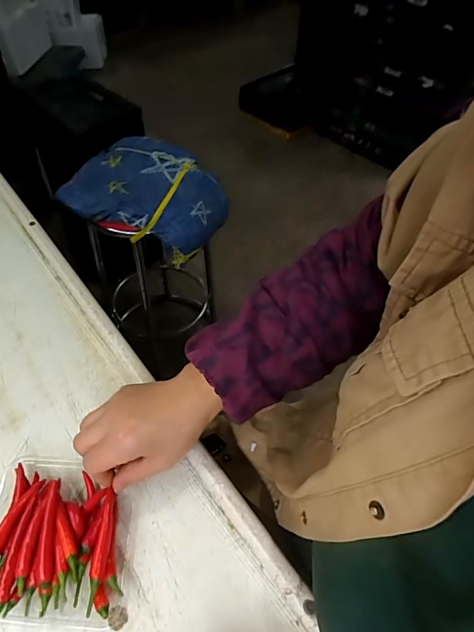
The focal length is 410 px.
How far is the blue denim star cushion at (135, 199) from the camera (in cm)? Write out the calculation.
Endpoints: (88, 160), (220, 228)
Actual size ≈ 35.4 cm
Apparent size = √((220 − 88)² + (228 − 160)²) = 148 px
Depth = focal length × actual size ÷ apparent size = 410 × 35.4 ÷ 148 = 98.1 cm
